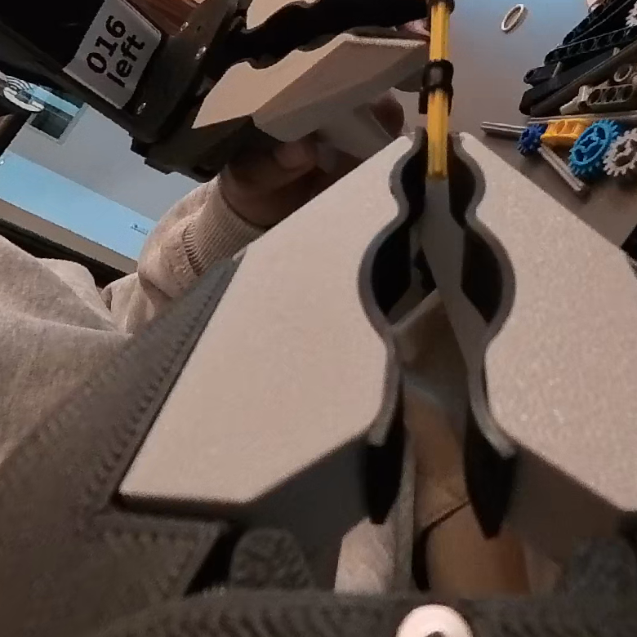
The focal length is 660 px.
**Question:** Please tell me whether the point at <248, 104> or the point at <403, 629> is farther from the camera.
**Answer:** the point at <248, 104>

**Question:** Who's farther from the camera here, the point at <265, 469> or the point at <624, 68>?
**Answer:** the point at <624, 68>

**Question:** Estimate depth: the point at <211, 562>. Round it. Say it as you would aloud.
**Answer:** seven centimetres

